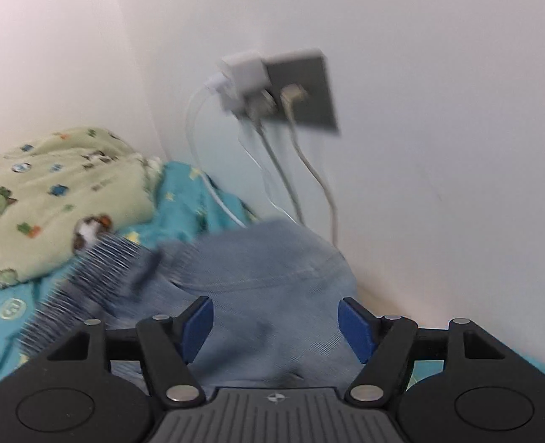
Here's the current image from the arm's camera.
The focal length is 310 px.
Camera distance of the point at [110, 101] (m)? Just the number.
1.104
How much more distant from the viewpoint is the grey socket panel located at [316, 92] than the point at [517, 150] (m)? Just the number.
0.147
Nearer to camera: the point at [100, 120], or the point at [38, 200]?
point at [38, 200]
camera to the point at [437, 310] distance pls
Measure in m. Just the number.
0.281
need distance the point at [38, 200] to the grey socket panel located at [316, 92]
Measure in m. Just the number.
0.730
